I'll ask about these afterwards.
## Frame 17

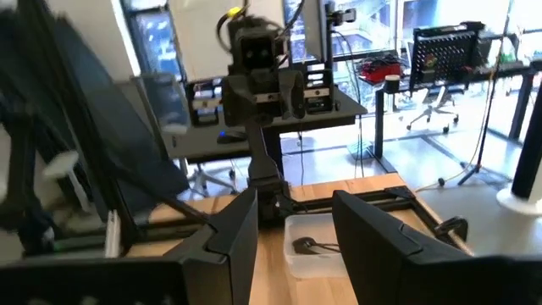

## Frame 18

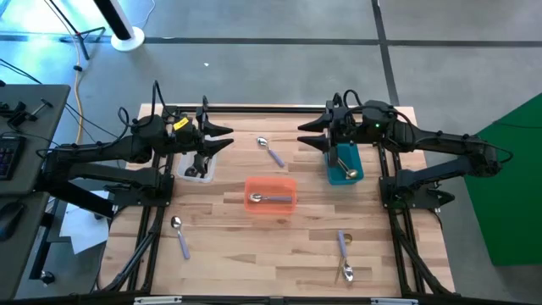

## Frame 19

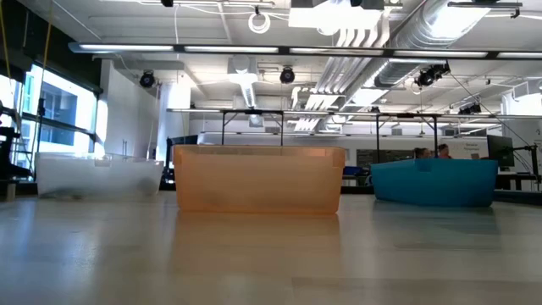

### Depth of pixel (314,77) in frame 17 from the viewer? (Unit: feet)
1.3 ft

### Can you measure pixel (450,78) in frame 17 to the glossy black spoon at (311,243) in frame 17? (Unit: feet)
6.8 ft

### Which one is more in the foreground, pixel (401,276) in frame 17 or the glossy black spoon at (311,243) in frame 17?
pixel (401,276) in frame 17

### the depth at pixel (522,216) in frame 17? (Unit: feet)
5.9 ft

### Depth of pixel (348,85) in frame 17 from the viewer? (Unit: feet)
10.1 ft

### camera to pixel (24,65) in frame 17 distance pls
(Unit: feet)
7.5 ft

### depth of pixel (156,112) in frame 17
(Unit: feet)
6.3 ft

